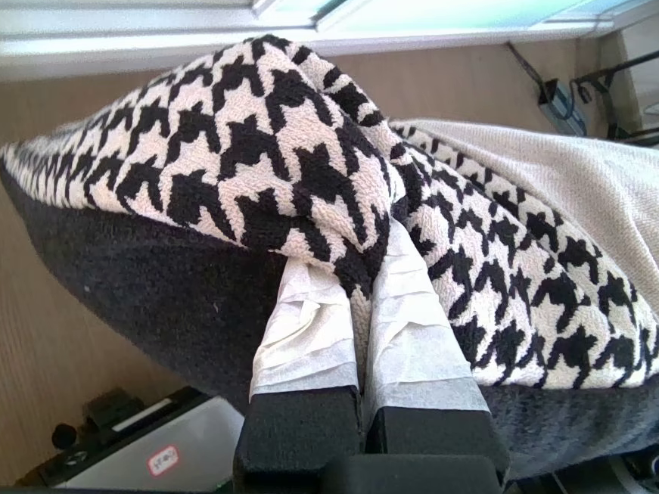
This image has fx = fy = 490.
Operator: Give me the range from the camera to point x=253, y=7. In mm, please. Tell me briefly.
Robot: The estimated depth of point x=253, y=7 from the camera is 859 mm.
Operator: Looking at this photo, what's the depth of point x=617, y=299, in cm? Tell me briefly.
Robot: In camera coordinates, point x=617, y=299 has a depth of 18.2 cm.
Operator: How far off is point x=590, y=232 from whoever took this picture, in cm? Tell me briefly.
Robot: From the lens, point x=590, y=232 is about 20.9 cm away.
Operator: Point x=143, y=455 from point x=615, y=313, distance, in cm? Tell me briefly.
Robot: Straight-line distance, point x=143, y=455 to point x=615, y=313: 47.2 cm.
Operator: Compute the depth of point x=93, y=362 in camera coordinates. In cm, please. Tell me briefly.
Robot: Point x=93, y=362 lies at roughly 73.5 cm from the camera.
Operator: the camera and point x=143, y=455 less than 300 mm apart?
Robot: no
